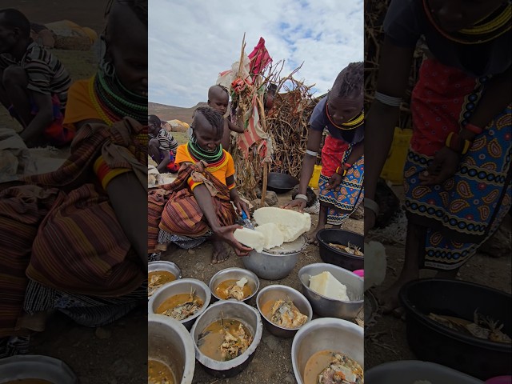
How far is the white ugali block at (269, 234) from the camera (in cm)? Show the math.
Opposite edges: (264, 223), (276, 247)
Real size: about 12.6 cm
Apparent size = sqrt((276 - 264)^2 + (247 - 223)^2) = 27 px
Focal length: about 260 px
Distance from the camera = focal length * real size / apparent size = 260 * 12.6 / 27 = 121.3 cm
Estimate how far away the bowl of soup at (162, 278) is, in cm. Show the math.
Opposite edges: (151, 261), (151, 296)
Real size: about 12.5 cm
Apparent size = 296 - 261 = 35 px
Distance from the camera = focal length * real size / apparent size = 260 * 12.5 / 35 = 92.9 cm
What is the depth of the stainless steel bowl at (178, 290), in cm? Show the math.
Opposite edges: (158, 288), (205, 309)
Real size: about 19.8 cm
Apparent size = sqrt((205 - 158)^2 + (309 - 288)^2) = 51 px
Distance from the camera = focal length * real size / apparent size = 260 * 19.8 / 51 = 100.9 cm
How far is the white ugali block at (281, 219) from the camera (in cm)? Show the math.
Opposite edges: (253, 217), (311, 226)
Real size: about 30.8 cm
Apparent size = sqrt((311 - 253)^2 + (226 - 217)^2) = 59 px
Distance from the camera = focal length * real size / apparent size = 260 * 30.8 / 59 = 135.7 cm
